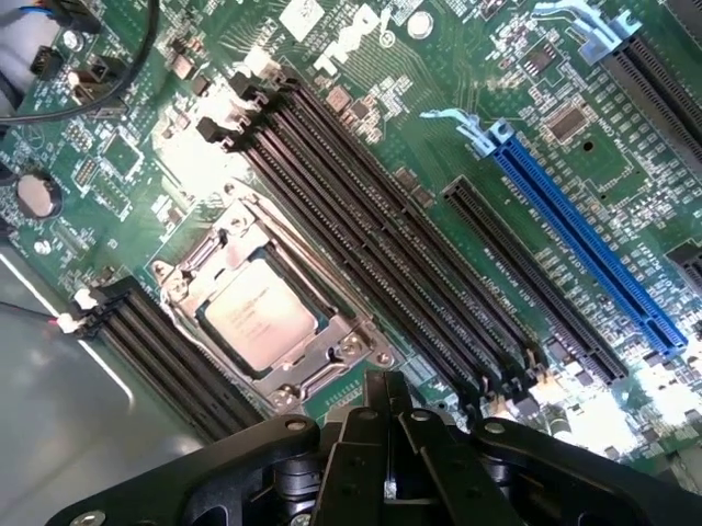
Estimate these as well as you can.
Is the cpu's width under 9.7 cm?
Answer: yes
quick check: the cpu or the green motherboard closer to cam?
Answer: Pretty sure it's the green motherboard.
